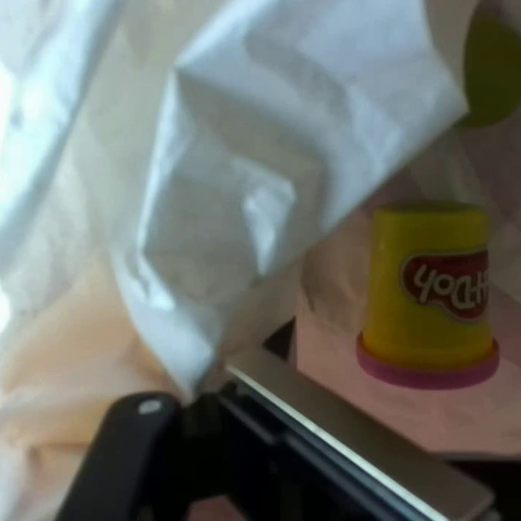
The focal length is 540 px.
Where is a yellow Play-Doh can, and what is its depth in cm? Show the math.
Pixel: (428, 349)
Edge pixels: (368, 295), (488, 295)
Span in pixels = 488 − 368 = 120 px
Physical span ≈ 3.9 cm
Distance from the camera = focal length × physical span / span in pixels = 540 × 3.9 / 120 = 17.6 cm
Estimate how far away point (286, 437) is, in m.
0.093
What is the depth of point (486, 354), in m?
0.176
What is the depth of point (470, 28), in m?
0.171
